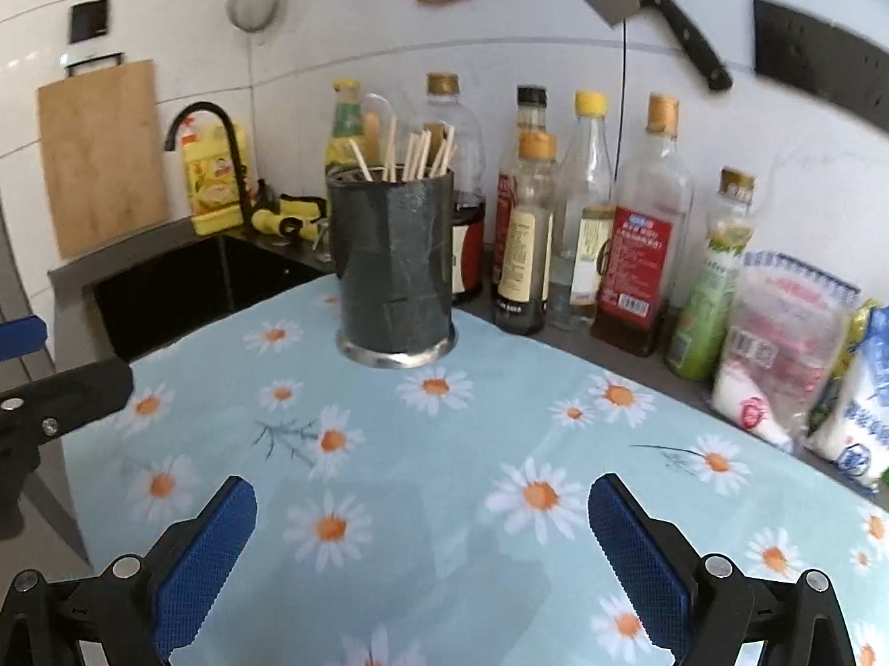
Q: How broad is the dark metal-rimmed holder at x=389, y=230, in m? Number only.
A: 0.099
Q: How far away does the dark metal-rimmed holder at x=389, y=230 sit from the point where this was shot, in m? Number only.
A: 0.303
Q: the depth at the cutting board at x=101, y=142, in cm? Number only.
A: 53.2
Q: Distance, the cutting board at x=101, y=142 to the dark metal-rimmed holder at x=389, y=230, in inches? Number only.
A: 27.5
